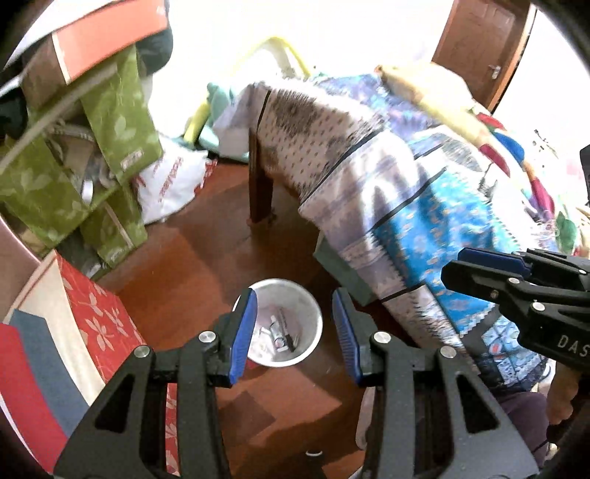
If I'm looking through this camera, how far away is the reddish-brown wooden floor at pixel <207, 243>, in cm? About 70.9 cm
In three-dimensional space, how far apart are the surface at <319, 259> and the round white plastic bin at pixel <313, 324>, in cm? About 29.1 cm
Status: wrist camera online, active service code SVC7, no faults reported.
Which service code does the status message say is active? The active service code is SVC7.
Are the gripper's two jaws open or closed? The gripper's jaws are open, with a gap between them.
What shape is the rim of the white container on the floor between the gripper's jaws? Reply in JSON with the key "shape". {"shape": "round"}
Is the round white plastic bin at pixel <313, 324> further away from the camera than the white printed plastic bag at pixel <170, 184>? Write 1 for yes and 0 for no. 0
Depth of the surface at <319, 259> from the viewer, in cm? About 72.4 cm
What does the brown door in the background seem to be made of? The door seems to be made of wood.
